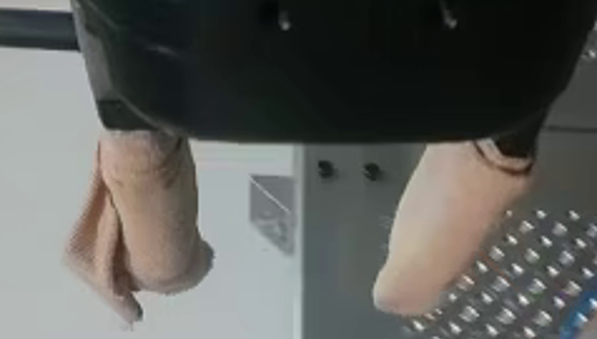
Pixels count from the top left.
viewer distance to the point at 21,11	0.59m
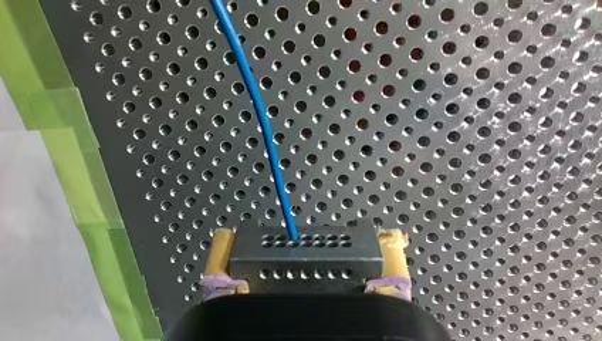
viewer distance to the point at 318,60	0.28m
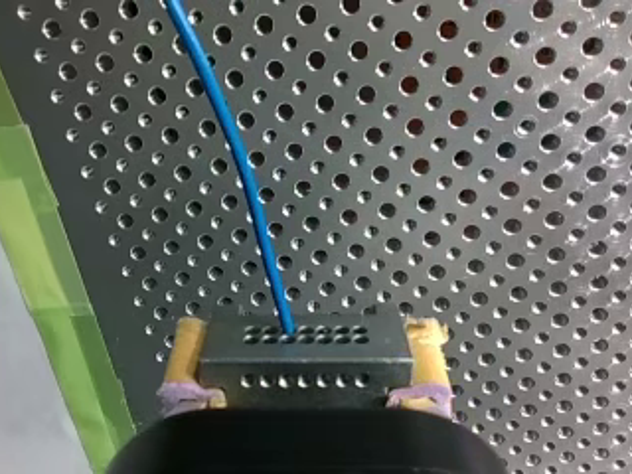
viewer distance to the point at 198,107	0.29m
